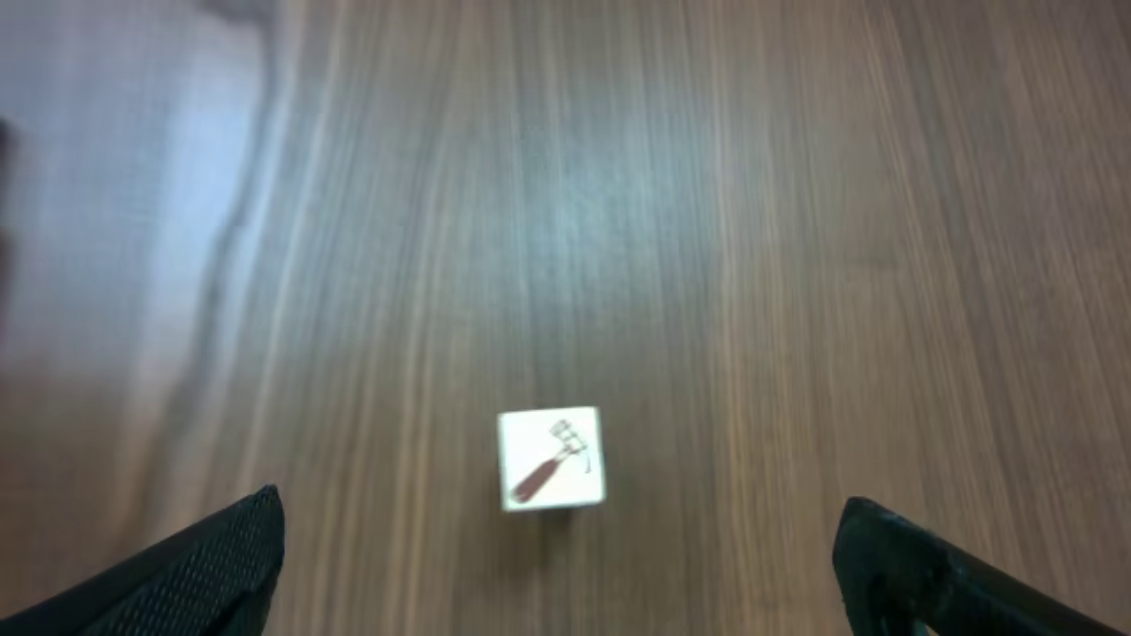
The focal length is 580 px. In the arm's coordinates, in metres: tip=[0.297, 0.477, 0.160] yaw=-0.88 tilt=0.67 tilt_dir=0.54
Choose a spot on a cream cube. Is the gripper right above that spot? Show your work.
Cream cube: at (552, 465)
Spot straight below the gripper: (529, 492)
Gap right in the picture ≈ 0.006 m
Gap up in the picture ≈ 0.008 m
Picture right, in the arm's axes = (cos(yaw), sin(yaw)) = (cos(-0.88), sin(-0.88)) = (0.637, -0.771)
Picture up, in the arm's axes = (-sin(yaw), cos(yaw)) = (0.771, 0.637)
Move = gap right × picture right + gap up × picture up = 0.006 × (0.637, -0.771) + 0.008 × (0.771, 0.637) = (0.010, 0.000) m
Target = tip + move = (0.297, 0.477) + (0.010, 0.000) = (0.307, 0.477) m
Length of the move = √(0.010² + 0.000²) = 0.010 m
Lined up (within 0.02 m)? 0.010 < 0.02, so yes
